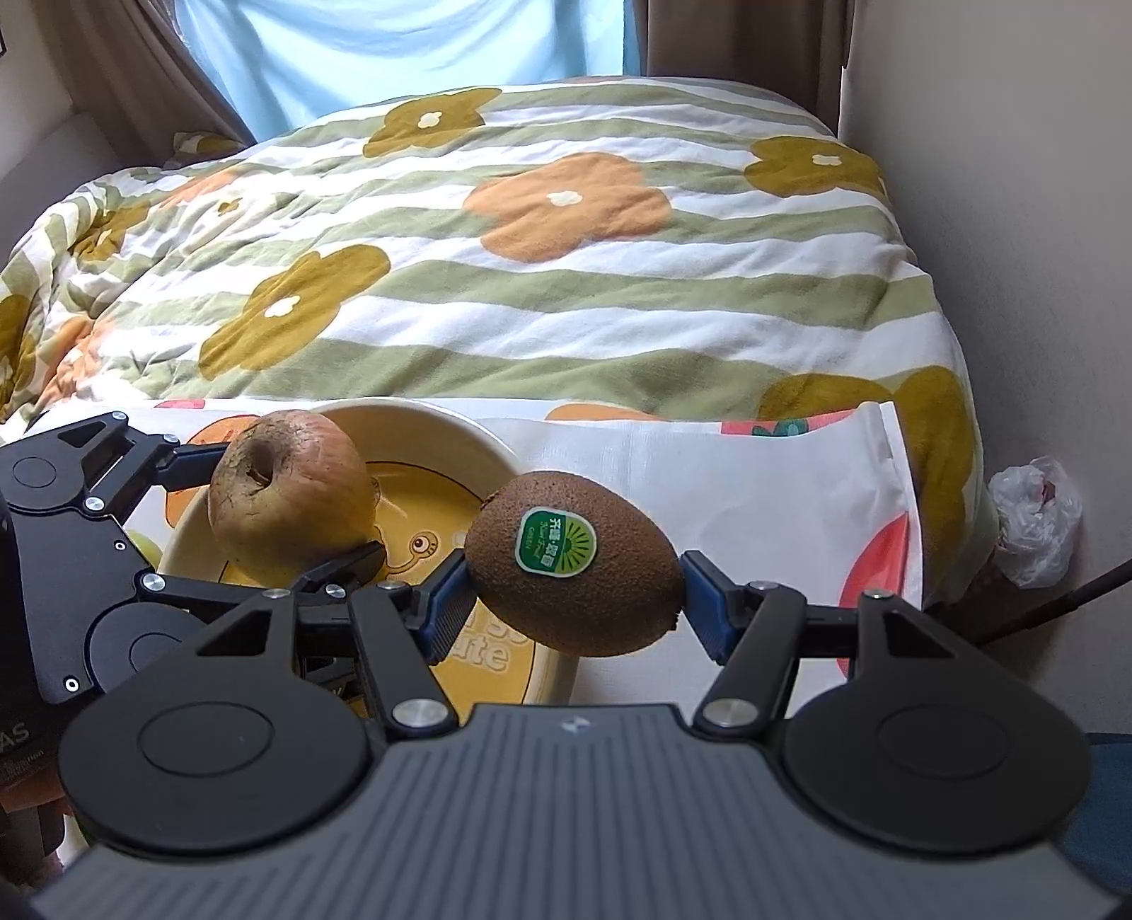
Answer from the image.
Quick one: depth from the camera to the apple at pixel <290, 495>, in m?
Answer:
0.172 m, roughly.
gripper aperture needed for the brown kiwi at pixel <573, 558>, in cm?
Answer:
Looks like 5.7 cm.
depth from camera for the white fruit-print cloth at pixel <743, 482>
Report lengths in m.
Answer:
Approximately 0.227 m.
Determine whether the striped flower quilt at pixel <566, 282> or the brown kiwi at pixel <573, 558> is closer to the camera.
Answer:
Looks like the brown kiwi.
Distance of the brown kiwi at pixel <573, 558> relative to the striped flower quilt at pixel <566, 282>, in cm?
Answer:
About 51.7 cm apart.
